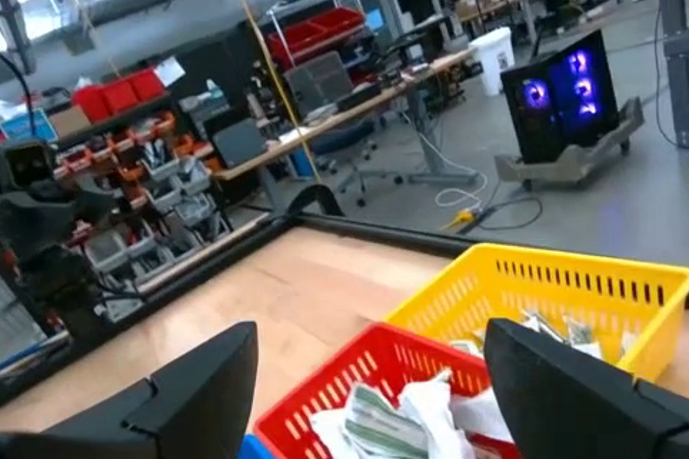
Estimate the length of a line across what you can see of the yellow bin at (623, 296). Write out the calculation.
True span ≈ 15.0 cm
Opposite edges: (433, 280), (679, 326)
Span in pixels = √((679 - 433)² + (326 - 280)²) = 250 px
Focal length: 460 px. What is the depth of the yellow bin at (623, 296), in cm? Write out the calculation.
Depth = focal length × true span / span in pixels = 460 × 15.0 / 250 = 27.6 cm
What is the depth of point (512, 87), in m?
2.36
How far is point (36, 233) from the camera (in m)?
0.47
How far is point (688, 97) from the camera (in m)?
2.24
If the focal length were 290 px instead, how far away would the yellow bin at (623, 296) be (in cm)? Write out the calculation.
Depth = focal length × true span / span in pixels = 290 × 15.0 / 250 = 17.4 cm
